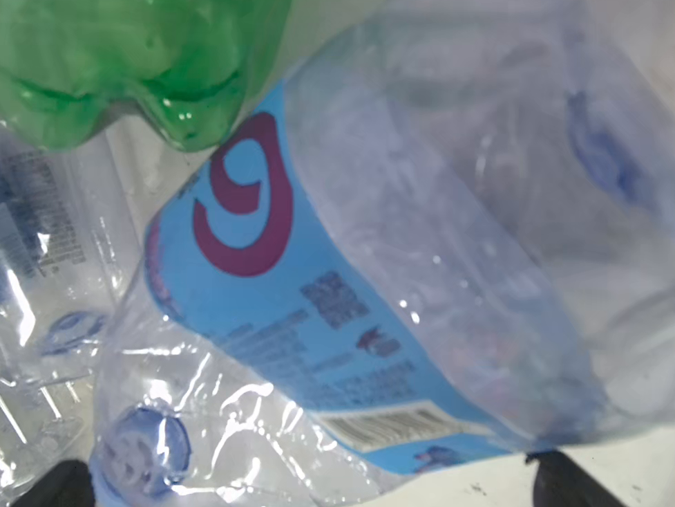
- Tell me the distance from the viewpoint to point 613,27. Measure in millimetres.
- 87mm
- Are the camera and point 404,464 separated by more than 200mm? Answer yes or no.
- no
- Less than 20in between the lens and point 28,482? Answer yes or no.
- yes
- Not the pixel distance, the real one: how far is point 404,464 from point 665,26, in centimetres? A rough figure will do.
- 9cm
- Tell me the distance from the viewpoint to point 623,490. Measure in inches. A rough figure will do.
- 6in
